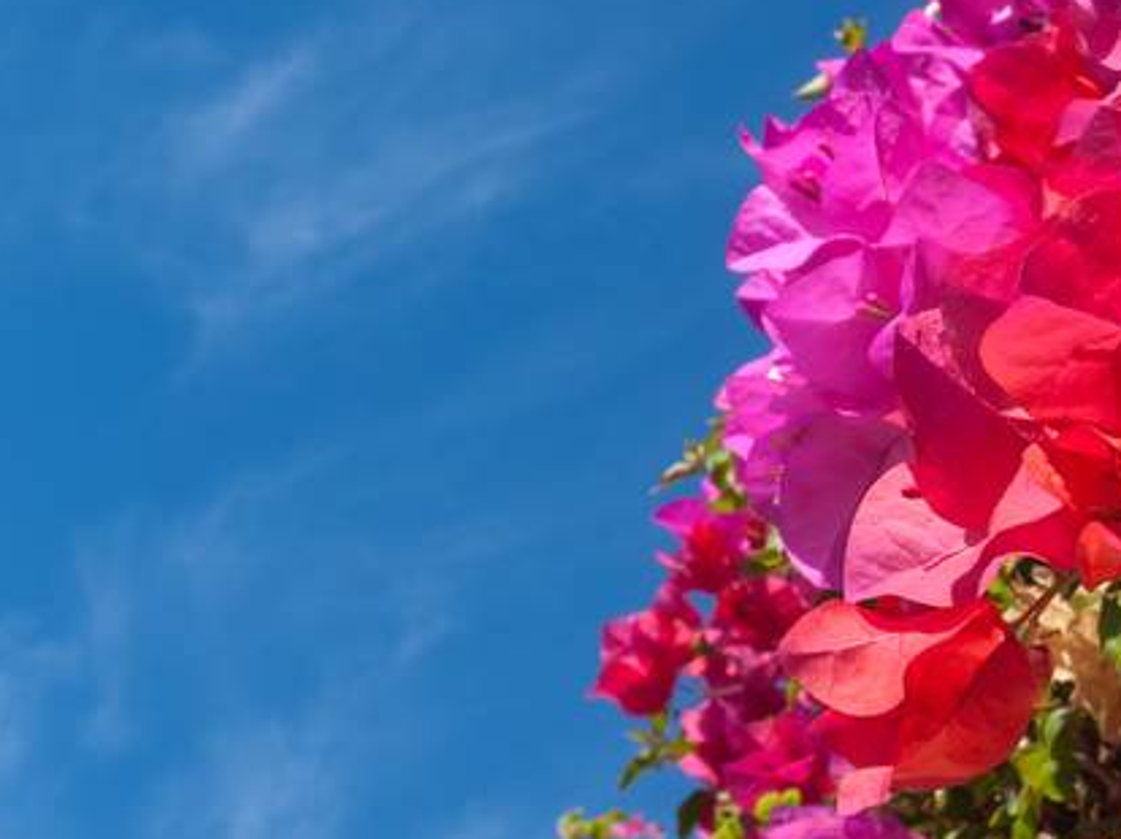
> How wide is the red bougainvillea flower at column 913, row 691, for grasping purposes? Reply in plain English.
From the image, the width of the red bougainvillea flower at column 913, row 691 is estimated at 6.2 cm.
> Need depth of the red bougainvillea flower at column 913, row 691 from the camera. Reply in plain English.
Measured from the camera, the red bougainvillea flower at column 913, row 691 is 104.8 cm away.
